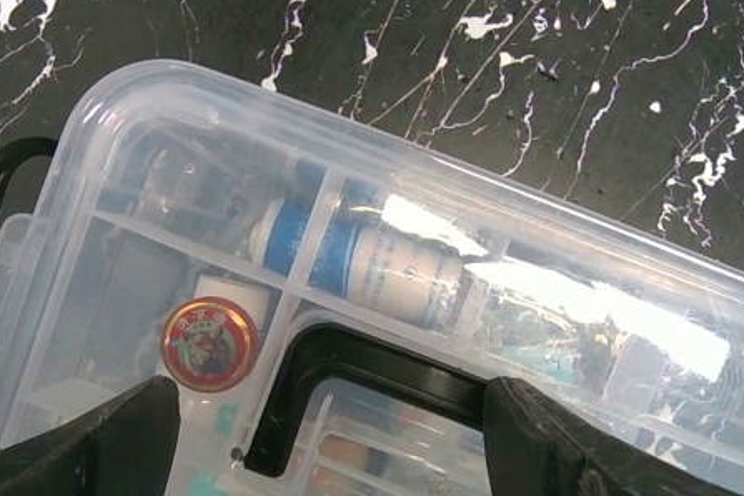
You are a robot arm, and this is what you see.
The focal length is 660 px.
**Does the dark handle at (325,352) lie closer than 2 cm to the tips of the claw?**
Yes

